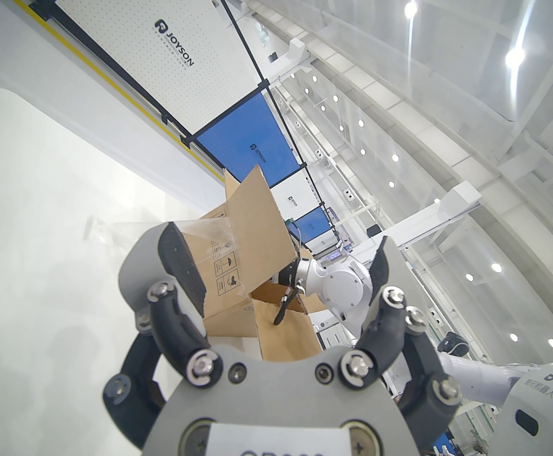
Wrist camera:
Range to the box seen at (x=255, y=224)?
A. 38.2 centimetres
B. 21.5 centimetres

A

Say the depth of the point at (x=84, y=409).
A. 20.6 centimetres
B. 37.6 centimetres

A

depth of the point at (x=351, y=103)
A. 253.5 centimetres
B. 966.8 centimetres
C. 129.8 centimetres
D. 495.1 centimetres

B

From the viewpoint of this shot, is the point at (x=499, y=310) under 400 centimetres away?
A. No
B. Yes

A

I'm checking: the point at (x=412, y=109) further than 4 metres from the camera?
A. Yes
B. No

A

